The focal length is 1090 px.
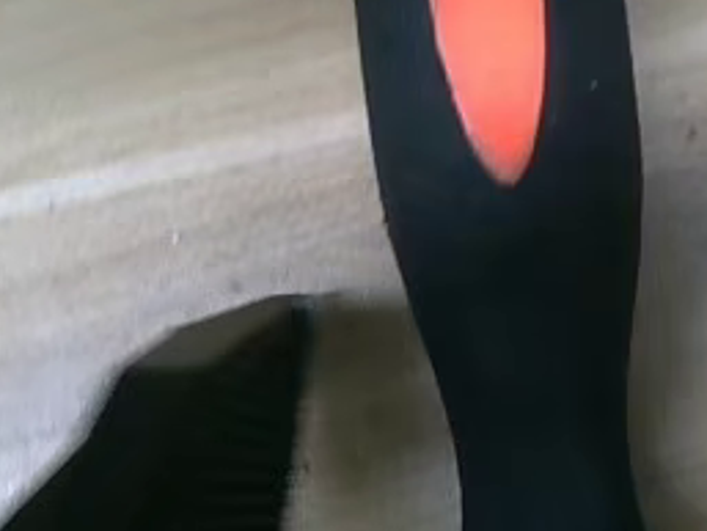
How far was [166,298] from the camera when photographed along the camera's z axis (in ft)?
0.385

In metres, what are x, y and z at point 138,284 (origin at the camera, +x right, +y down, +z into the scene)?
(-0.022, 0.002, 0.118)

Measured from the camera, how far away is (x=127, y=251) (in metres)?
0.119

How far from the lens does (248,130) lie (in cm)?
11.7

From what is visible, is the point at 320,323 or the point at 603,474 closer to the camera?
the point at 603,474

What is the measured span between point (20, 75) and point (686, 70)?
0.233 ft

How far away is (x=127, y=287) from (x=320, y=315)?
0.021m

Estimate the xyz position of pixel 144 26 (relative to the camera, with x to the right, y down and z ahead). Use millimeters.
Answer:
(-22, -26, 120)

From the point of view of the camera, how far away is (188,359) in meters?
0.087

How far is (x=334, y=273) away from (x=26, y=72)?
4.1 centimetres

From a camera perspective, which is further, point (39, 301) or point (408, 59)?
point (39, 301)

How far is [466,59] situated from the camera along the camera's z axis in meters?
0.090

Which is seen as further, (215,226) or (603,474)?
(215,226)

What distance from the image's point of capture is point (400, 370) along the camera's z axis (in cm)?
11.0

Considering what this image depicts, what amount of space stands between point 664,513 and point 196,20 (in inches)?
2.77

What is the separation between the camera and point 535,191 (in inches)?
3.51

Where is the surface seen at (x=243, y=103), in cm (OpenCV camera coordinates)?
(-1.1, -1.7, 11.7)

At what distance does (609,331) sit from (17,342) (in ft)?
0.209

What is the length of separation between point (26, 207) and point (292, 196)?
1.15 inches

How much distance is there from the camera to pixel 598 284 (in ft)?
0.297

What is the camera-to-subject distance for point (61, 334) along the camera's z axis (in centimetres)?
12.0
